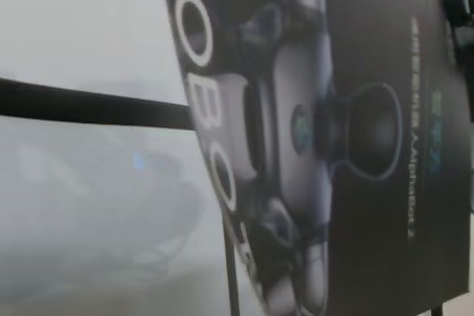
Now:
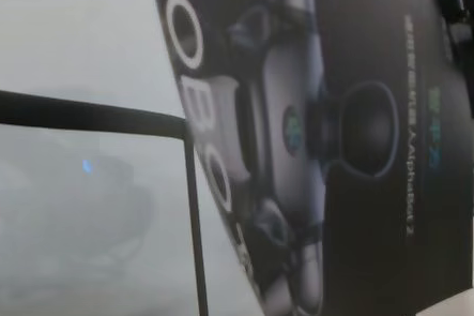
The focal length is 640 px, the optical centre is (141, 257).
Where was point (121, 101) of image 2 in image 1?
[165, 92]
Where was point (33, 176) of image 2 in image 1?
[76, 173]
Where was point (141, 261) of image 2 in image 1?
[187, 261]
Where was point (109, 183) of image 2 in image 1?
[154, 180]
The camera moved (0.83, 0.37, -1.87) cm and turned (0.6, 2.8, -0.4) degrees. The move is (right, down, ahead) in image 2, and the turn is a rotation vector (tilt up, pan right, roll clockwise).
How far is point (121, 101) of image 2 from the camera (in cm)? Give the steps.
Same point in image 1: (165, 92)
Lens distortion: small
With the camera's turn undone = (165, 92) rotated by (-0.6, -2.8, 0.4) degrees = (135, 99)
Disparity in x = 135 - 121 = 14 px
Pixels from centre = 135 - 141 = -6 px
Depth = (focal length · move right - pixels from centre · move ahead) / disparity = (640 · 0.83 - (-6) · (-1.87)) / 14 = (531.2 - 11.22) / 14 = 519.98 / 14 = 37.1 cm
